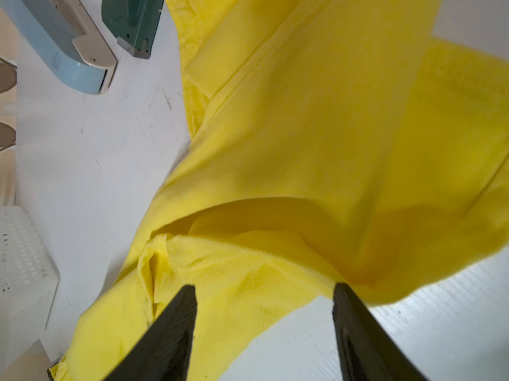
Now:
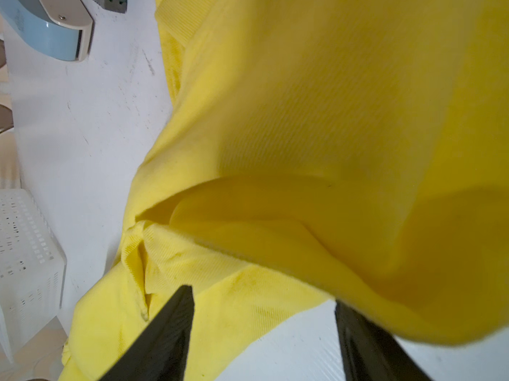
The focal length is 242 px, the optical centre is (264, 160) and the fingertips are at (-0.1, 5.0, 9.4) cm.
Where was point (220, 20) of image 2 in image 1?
[240, 86]
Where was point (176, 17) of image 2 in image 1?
[203, 76]
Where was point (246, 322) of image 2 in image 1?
[249, 320]
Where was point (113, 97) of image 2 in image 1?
[130, 126]
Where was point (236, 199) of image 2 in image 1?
[248, 217]
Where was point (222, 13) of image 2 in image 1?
[243, 81]
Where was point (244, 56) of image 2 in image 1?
[258, 112]
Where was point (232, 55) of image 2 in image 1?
[249, 111]
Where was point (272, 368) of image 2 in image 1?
[269, 367]
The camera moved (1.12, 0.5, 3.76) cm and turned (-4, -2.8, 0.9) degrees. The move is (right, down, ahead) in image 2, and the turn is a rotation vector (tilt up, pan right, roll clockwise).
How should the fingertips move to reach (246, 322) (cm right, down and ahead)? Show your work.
Same point in image 1: (249, 320)
Lens distortion: small
Without the rotation = (249, 320) rotated by (4, 2.8, -0.9) degrees = (264, 297)
Disparity in y = 297 - 322 = -25 px
Pixels from centre = 297 - 160 = 137 px
Depth = (focal length × move down - pixels from centre × move ahead) / disparity = (242 × 0.5 - 137 × 3.76) / (-25) = (121 - 515.12) / (-25) = -394.12 / (-25) = 15.8 cm
Right of the camera ≈ -1.2 cm
Down from the camera ≈ 10.0 cm
Offset = (right, down, depth) - fingertips = (-1.2, 10.0, 15.8) - (-0.1, 5.0, 9.4) = (-1.1, 5.0, 6.4) cm
Between the fingers? no
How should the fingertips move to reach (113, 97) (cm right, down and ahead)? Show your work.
Same point in image 1: (130, 126)
Lens distortion: small
Without the rotation = (130, 126) rotated by (4, 2.8, -0.9) degrees = (143, 112)
Disparity in x = 143 - 113 = 30 px
Pixels from centre = 143 - 264 = -121 px
Depth = (focal length × move right - pixels from centre × move ahead) / disparity = (242 × 1.12 - (-121) × 3.76) / 30 = (271.04 - (-454.96)) / 30 = 726 / 30 = 24.2 cm
Right of the camera ≈ -15.2 cm
Down from the camera ≈ -5.9 cm
Offset = (right, down, depth) - fingertips = (-15.2, -5.9, 24.2) - (-0.1, 5.0, 9.4) = (-15.1, -10.9, 14.8) cm
Between the fingers? no
